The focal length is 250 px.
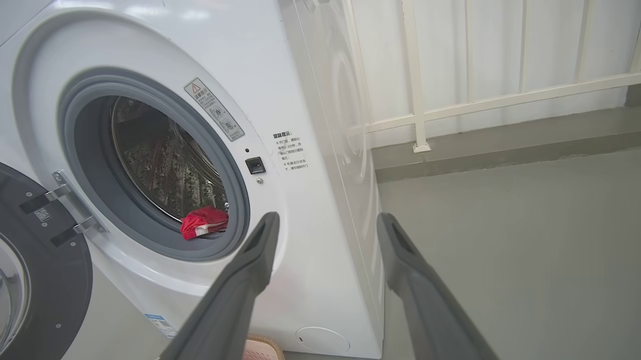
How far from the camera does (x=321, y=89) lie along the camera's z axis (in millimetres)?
287

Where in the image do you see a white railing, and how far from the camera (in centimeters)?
[451, 110], 95.9 centimeters

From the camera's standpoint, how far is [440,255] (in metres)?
0.671

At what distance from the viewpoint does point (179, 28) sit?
239 millimetres

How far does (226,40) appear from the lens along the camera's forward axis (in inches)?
9.25

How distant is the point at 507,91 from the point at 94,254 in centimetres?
134.8

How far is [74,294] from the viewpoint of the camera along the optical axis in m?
0.434

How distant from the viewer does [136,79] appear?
0.299 m

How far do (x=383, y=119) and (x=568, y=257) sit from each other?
0.730m

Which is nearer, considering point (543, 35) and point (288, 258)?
point (288, 258)

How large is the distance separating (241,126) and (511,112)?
113.4cm

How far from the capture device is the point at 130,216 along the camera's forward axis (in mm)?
477

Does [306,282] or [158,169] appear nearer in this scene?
[306,282]

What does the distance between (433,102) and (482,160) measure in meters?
0.294

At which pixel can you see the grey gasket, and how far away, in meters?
(203, 222), 0.499 meters

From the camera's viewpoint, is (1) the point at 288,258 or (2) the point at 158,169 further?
(2) the point at 158,169

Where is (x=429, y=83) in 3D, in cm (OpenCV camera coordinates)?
(42.4, -37.3, 94.0)

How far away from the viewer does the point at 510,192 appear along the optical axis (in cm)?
79.9

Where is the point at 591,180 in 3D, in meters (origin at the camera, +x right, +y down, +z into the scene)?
(0.852, 0.004, 0.725)
